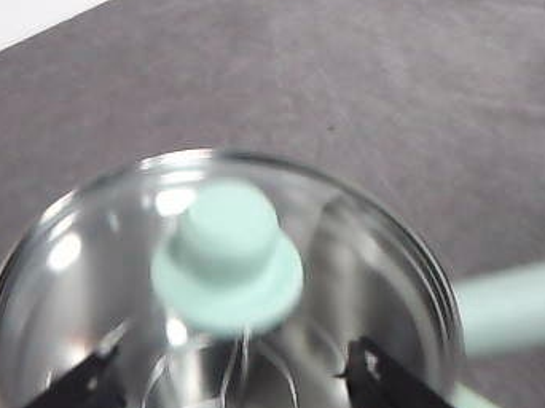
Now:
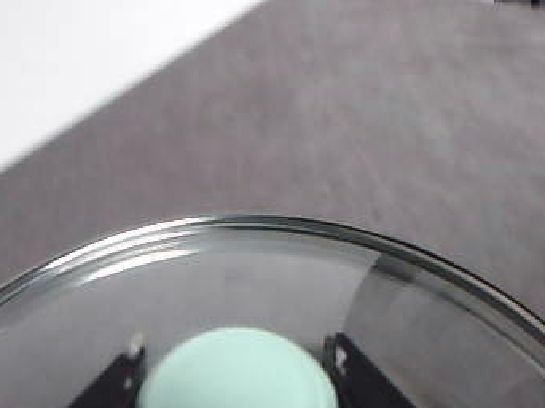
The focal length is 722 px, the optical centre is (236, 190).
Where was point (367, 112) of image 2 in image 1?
[332, 40]
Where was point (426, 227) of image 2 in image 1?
[374, 140]
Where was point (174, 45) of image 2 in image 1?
out of view
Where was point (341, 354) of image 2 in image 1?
on the gripper
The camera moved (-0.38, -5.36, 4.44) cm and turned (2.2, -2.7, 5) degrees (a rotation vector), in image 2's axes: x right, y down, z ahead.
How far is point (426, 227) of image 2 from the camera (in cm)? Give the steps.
Same point in image 1: (374, 140)
Lens distortion: small
With the camera's turn undone = (374, 140) rotated by (-2.2, 2.7, -5) degrees = (405, 154)
Shift in y = 154 - 227 = -73 px
Pixels from centre = 154 - 190 = -36 px
Depth = (focal length * move down - pixels from centre * move ahead) / shift = (722 * (-5.36) - (-36) * 4.44) / (-73) = (-3869.92 - (-159.84)) / (-73) = -3710.08 / (-73) = 50.8 cm
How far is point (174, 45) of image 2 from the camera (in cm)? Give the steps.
Same point in image 1: out of view, so can't triangulate
Depth by eye ~ 71.8 cm
